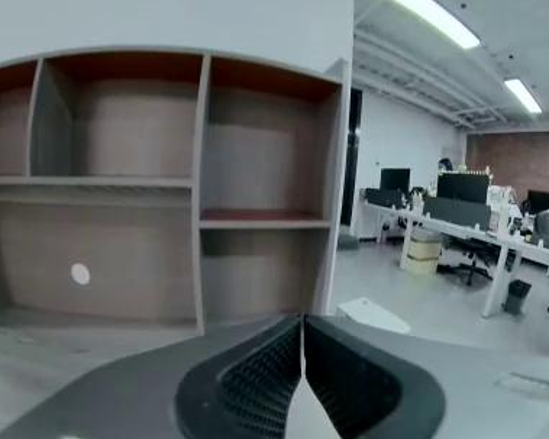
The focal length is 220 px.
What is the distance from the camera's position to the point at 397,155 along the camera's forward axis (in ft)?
11.289

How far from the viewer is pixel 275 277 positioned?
0.541 meters

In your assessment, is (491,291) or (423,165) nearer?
(491,291)

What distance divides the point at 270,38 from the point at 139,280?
24.83 inches

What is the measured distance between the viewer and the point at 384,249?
3.297 meters

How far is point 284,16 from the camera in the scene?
0.407m

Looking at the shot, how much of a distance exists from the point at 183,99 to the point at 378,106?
3774 mm

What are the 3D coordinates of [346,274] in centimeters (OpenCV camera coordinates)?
(83.3, 65.2, 242.3)

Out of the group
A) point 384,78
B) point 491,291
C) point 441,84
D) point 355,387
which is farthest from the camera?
point 384,78

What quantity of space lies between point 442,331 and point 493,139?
13.680 feet

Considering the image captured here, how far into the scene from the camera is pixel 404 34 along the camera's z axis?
166.8cm

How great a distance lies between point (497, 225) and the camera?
1.358 m

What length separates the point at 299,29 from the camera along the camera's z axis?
0.424 metres

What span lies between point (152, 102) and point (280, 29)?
335 mm

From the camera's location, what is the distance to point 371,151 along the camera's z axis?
10.919 ft

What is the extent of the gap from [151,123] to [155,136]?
29 mm

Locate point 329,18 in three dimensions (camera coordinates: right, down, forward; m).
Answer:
(0.131, -0.531, 0.431)

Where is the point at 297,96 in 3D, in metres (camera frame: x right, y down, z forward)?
(0.048, -0.278, 0.447)

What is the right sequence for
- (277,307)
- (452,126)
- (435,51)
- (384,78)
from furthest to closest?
(452,126) > (384,78) > (435,51) > (277,307)

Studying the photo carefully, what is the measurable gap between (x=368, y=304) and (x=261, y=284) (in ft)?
3.680

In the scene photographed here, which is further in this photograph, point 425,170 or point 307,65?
point 425,170

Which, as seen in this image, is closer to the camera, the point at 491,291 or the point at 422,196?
the point at 491,291

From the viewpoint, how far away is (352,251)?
3271 mm
